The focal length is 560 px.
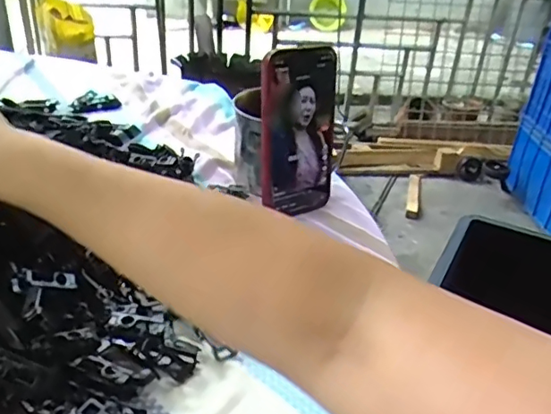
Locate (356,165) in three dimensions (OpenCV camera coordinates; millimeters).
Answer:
(365, -188, 2513)

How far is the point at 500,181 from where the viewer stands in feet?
8.28

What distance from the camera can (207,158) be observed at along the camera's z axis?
62.7 cm

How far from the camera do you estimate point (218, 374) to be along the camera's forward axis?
1.215 ft

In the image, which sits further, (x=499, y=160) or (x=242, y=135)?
(x=499, y=160)

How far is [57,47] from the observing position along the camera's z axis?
235.4 centimetres

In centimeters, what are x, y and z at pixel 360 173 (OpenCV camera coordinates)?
(39.0, -15.3, 254.5)

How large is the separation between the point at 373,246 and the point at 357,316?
0.28m

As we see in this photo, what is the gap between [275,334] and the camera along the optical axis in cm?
27.5

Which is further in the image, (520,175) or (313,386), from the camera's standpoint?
(520,175)

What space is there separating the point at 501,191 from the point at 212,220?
251.9 cm

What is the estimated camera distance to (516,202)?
2.56 meters

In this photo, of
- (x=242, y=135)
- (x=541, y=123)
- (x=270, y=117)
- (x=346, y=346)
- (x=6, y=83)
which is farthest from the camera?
(x=541, y=123)

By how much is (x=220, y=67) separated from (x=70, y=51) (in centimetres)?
67.6

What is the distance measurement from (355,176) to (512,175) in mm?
702

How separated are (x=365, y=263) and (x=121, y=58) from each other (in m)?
2.74

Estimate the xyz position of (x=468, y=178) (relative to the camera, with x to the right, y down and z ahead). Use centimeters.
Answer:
(90.5, -13.2, 261.3)

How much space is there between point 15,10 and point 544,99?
2.30 metres

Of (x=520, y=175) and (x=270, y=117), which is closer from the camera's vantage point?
(x=270, y=117)

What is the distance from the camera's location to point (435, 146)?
9.059 feet

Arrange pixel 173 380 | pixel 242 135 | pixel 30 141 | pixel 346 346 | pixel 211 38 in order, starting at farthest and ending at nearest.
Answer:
1. pixel 211 38
2. pixel 242 135
3. pixel 173 380
4. pixel 30 141
5. pixel 346 346

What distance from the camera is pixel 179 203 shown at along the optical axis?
0.896ft

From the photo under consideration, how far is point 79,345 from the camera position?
0.35m
